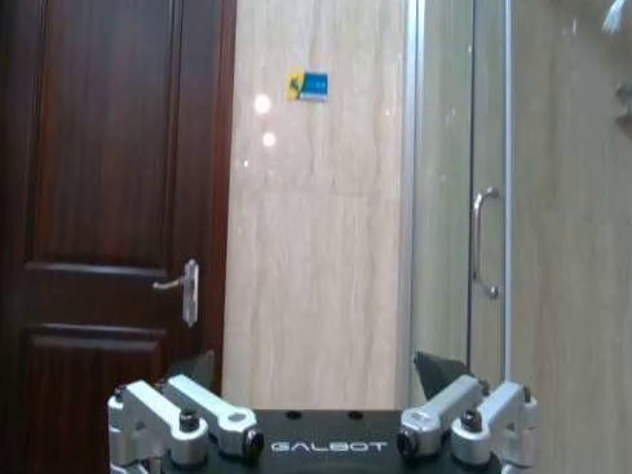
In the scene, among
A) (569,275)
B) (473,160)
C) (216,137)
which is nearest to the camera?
(473,160)

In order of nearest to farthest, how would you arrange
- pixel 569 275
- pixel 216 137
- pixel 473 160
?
pixel 473 160
pixel 569 275
pixel 216 137

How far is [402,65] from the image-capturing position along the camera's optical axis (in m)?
1.268

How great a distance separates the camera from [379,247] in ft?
4.014

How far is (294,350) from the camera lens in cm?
118.3

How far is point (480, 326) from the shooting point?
2.772 feet

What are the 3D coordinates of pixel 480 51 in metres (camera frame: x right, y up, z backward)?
(0.325, 0.278, -0.847)

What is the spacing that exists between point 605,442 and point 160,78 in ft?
4.954

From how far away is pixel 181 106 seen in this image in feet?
4.261

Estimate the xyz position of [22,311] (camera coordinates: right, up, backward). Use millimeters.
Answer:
(-886, -169, -1224)

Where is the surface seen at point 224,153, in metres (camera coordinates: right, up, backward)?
(-0.264, 0.182, -1.193)

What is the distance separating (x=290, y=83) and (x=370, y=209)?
365mm

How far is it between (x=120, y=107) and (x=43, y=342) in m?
0.586

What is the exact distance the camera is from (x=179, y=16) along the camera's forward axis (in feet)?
4.289

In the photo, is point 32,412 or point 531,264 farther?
point 32,412

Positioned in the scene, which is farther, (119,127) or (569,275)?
(119,127)

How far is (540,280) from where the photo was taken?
98.0 centimetres

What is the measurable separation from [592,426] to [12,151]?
174.0cm

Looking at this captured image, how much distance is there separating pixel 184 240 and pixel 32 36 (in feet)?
2.215

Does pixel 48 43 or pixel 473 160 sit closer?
pixel 473 160

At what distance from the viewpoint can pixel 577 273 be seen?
978 millimetres

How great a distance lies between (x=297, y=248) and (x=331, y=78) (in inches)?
15.47

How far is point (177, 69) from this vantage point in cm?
130.2
